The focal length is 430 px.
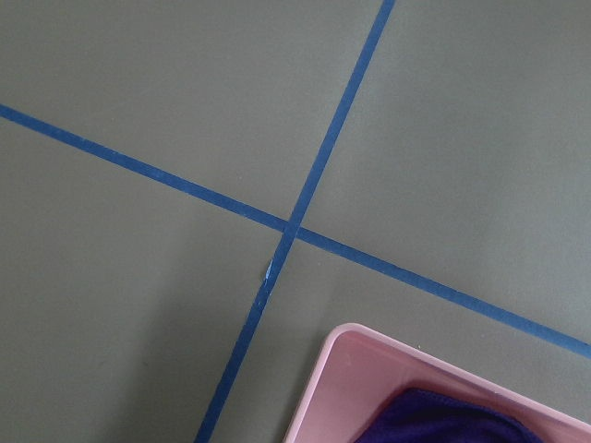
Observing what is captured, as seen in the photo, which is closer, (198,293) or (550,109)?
(198,293)

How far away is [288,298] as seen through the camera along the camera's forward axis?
0.334 meters

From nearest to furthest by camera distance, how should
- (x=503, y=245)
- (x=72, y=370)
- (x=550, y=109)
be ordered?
(x=72, y=370), (x=503, y=245), (x=550, y=109)

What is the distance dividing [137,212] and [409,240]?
221 millimetres

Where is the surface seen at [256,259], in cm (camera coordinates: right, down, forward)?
(-3.2, 3.2, 34.0)

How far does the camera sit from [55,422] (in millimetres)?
315

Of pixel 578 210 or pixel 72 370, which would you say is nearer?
pixel 72 370

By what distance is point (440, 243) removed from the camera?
34.5 centimetres

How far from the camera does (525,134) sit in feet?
1.193

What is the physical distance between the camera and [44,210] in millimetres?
345

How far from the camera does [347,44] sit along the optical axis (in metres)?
0.376

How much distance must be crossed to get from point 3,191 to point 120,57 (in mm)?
148

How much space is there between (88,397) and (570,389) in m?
0.365

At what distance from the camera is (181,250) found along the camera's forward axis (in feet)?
1.117

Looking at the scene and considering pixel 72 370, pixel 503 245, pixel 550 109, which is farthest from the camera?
pixel 550 109

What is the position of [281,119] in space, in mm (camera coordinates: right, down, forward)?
(-13, -85, 362)

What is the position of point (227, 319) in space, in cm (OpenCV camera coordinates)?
(-5.3, 7.7, 33.1)

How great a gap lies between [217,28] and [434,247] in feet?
0.873

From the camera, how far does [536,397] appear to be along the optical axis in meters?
0.323

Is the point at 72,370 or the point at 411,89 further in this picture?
the point at 411,89

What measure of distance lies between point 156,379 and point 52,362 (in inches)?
3.18

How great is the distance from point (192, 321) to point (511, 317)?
24.9cm

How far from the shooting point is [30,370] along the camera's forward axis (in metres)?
0.322
